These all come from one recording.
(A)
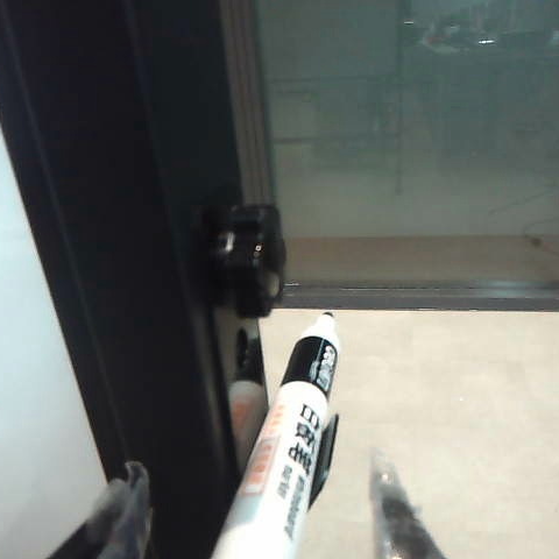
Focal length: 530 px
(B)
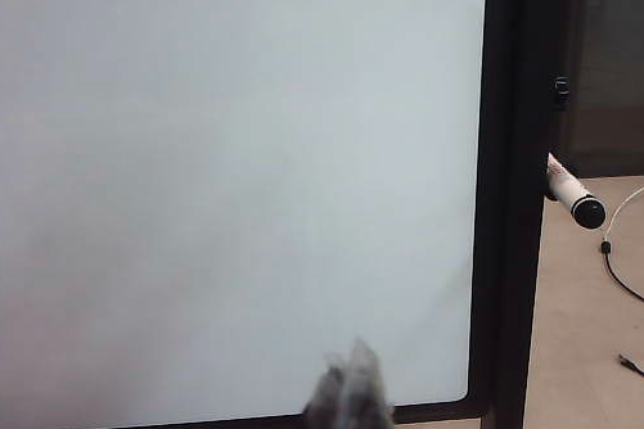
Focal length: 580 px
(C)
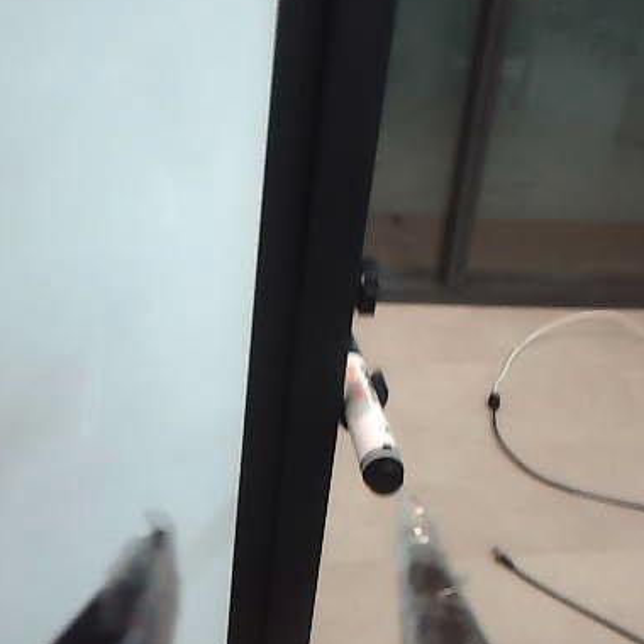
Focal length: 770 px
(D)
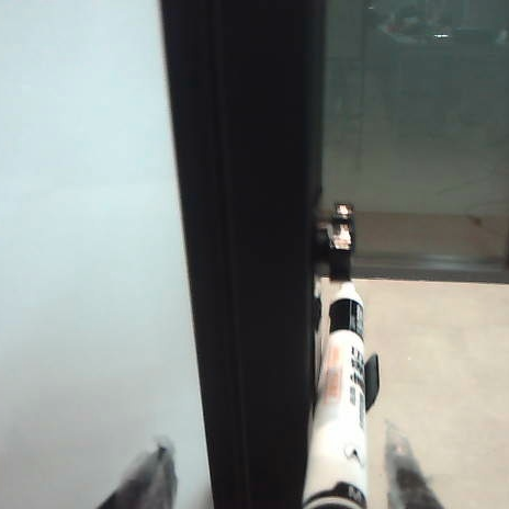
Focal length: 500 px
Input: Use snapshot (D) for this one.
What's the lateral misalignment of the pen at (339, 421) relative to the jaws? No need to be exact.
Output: Right 12 mm.
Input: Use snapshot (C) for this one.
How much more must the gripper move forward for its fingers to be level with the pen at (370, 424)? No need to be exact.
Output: About 147 mm.
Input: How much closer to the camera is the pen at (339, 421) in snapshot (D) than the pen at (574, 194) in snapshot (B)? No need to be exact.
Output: 160 mm.
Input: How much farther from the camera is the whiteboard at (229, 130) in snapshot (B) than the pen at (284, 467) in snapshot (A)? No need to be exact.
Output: 197 mm.
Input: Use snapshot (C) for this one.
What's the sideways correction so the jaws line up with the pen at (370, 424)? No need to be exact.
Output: Right 10 mm.
